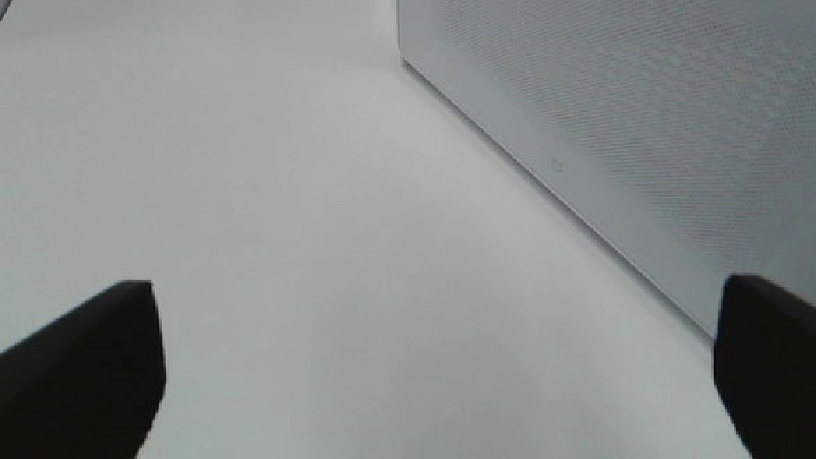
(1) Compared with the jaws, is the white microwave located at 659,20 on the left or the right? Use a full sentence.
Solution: The white microwave located at 659,20 is positioned to the gripper's right.
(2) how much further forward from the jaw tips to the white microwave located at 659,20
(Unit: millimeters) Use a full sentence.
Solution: The forward distance from the fingertips along the gripper's pointing direction to the white microwave located at 659,20 is 183 mm.
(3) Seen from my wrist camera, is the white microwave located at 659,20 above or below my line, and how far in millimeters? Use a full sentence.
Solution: Measured in the wrist cam image, the white microwave located at 659,20's vertical distance from the end effector's aim line is 21 mm up.
